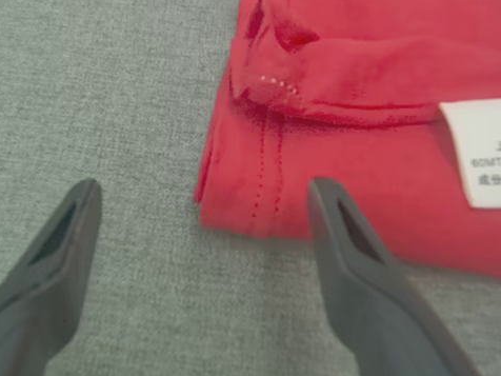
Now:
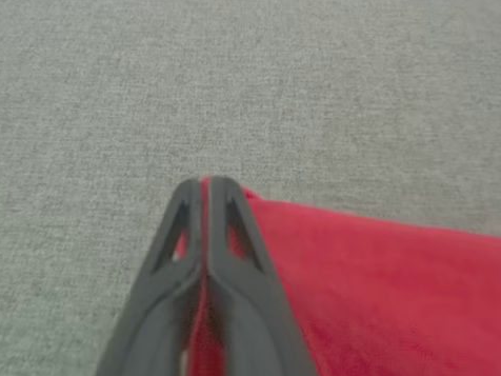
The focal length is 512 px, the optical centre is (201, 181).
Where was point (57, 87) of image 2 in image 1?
out of view
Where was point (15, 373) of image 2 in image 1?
out of view
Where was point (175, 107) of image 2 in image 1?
out of view
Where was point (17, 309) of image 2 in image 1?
out of view
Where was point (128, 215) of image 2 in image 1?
out of view
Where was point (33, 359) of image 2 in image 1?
out of view
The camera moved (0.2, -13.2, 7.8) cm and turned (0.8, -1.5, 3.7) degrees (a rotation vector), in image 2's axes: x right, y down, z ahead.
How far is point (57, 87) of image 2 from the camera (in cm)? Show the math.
In image 1: out of view, so can't triangulate
Depth ≈ 20.7 cm
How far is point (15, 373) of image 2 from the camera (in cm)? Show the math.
In image 1: out of view, so can't triangulate
Depth ≈ 12.9 cm
